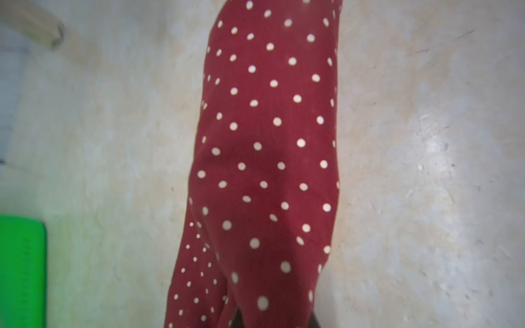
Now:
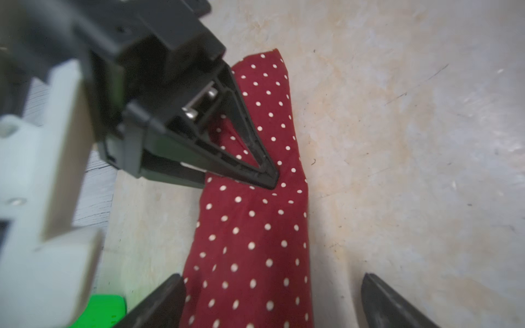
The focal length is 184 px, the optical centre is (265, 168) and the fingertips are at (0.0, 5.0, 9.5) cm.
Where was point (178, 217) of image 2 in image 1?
[130, 137]
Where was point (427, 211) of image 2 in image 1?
[416, 166]
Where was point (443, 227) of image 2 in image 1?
[426, 181]
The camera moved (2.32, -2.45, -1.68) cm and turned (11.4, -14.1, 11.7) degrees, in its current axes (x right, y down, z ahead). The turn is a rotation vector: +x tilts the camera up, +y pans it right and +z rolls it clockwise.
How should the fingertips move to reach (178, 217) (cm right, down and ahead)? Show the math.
Same point in image 1: (130, 137)
Lens distortion: small, but non-square pixels can throw off triangulation
Depth ≈ 24.0 cm
Right of the camera ≈ -11.5 cm
Down from the camera ≈ 6.0 cm
From the fingertips = (right, down, depth) - fingertips = (-11.5, 6.0, 24.0) - (0.0, 5.0, 9.5) = (-11.5, 1.0, 14.5) cm
Would closing now pinch that exact spot? no
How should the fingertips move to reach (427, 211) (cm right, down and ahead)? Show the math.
Same point in image 1: (416, 166)
Lens distortion: small
Corrected for the turn = (416, 166) rotated by (-11.4, 14.1, -11.7) degrees = (512, 162)
Disparity in x = 512 - 427 = 85 px
Pixels from centre = 512 - 265 = 247 px
Depth = (focal length * move right - pixels from centre * move ahead) / disparity = (184 * 2.32 - 247 * (-1.68)) / 85 = (426.88 - (-414.96)) / 85 = 841.84 / 85 = 9.9 cm
Right of the camera ≈ 8.7 cm
Down from the camera ≈ 2.1 cm
From the fingertips = (right, down, depth) - fingertips = (8.7, 2.1, 9.9) - (0.0, 5.0, 9.5) = (8.7, -2.9, 0.4) cm
Would closing now pinch that exact spot? no
